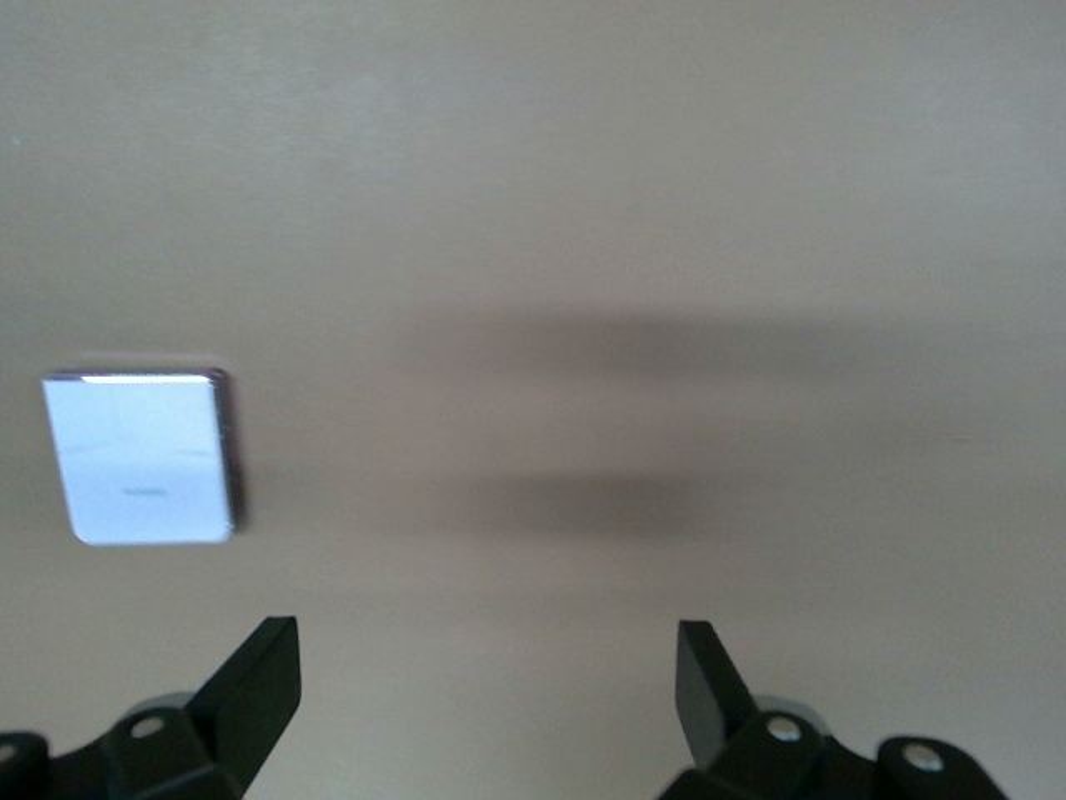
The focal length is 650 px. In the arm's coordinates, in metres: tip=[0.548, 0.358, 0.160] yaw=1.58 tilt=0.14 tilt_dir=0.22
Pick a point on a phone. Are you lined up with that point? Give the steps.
Phone: at (145, 445)
Going straight down, the gripper lands at: (502, 435)
Gap right in the image ≈ -0.167 m
Gap up in the image ≈ 0.006 m
Image right, in the arm's axes = (cos(yaw), sin(yaw)) = (cos(1.58), sin(1.58)) = (-0.009, 1.000)
Image up, in the arm's axes = (-sin(yaw), cos(yaw)) = (-1.000, -0.009)
Move = gap right × image right + gap up × image up = -0.167 × (-0.009, 1.000) + 0.006 × (-1.000, -0.009) = (-0.004, -0.167) m
New position = tip + move = (0.548, 0.358) + (-0.004, -0.167) = (0.544, 0.191) m
Length of the move = √((-0.004)² + (-0.167)²) = 0.167 m
Lined up (within 0.02 m)? 0.167 ≥ 0.02, so no
